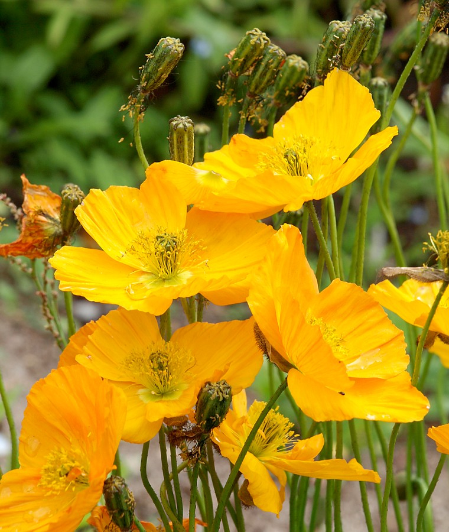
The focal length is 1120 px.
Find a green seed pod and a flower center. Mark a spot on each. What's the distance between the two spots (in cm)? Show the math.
Green seed pod: pixel (69, 209), depth ≈ 34.7 cm
Flower center: pixel (299, 158), depth ≈ 33.7 cm
Offset across the image ≈ 7.2 cm
Depth offset = 34.7 - 33.7 = 1.0 cm
Straight-line distance = √(offset across the image² + depth offset²) = √(7.2² + 1.0²) = 7.3 cm
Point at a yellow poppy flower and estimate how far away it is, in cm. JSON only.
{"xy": [288, 154], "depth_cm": 33.8}
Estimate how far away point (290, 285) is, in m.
0.30
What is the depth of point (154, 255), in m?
0.33
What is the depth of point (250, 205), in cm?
31.3
